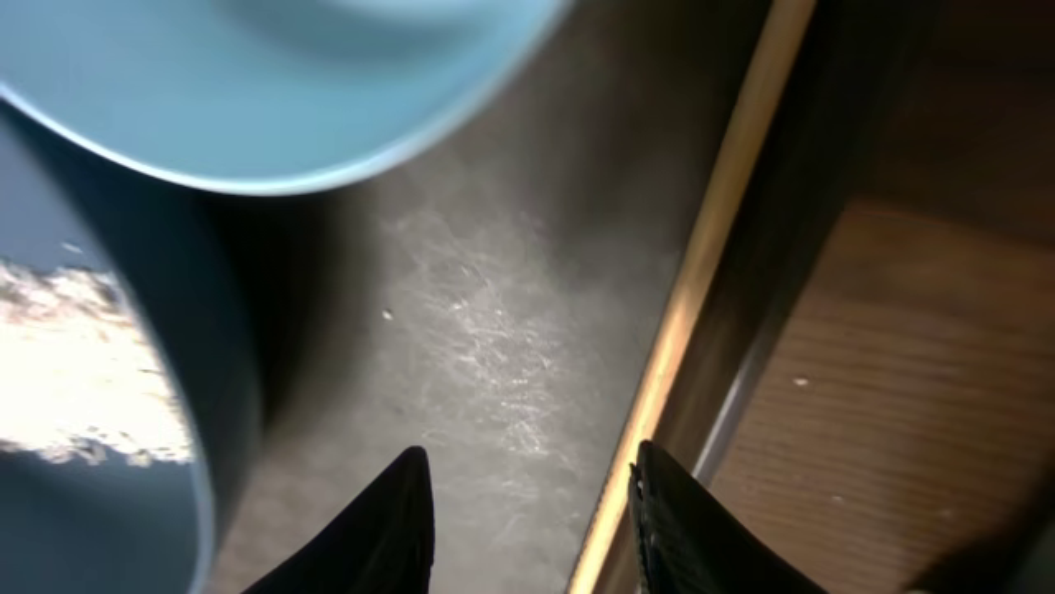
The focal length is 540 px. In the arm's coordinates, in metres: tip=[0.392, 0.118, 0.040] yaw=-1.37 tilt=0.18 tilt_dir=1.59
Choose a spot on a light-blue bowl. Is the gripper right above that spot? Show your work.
Light-blue bowl: pixel (261, 98)
Spot straight below the gripper: (555, 360)
Gap right in the image ≈ -0.051 m
Gap up in the image ≈ 0.064 m
Image right, in the arm's axes = (cos(yaw), sin(yaw)) = (cos(-1.37), sin(-1.37)) = (0.199, -0.980)
Image up, in the arm's axes = (-sin(yaw), cos(yaw)) = (0.980, 0.199)
Move = gap right × image right + gap up × image up = -0.051 × (0.199, -0.980) + 0.064 × (0.980, 0.199) = (0.053, 0.063) m
Target = tip + move = (0.392, 0.118) + (0.053, 0.063) = (0.445, 0.181) m
Distance to move = √(0.053² + 0.063²) = 0.082 m
Lined up (within 0.02 m)? 0.082 ≥ 0.02, so no
